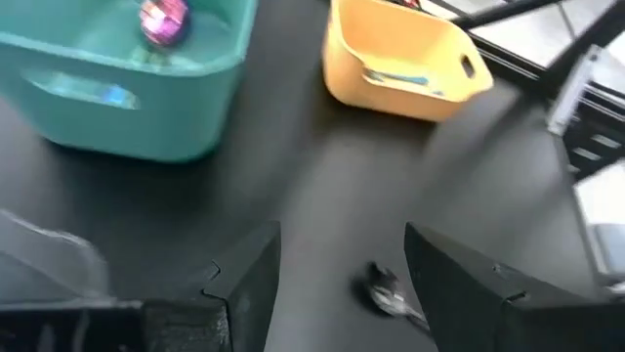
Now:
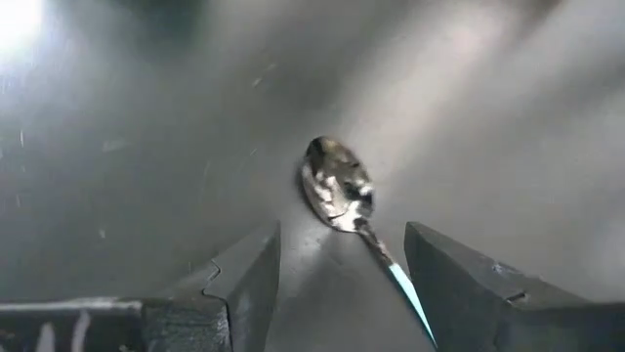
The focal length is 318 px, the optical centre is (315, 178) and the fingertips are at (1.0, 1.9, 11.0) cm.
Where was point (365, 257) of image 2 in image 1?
[414, 331]
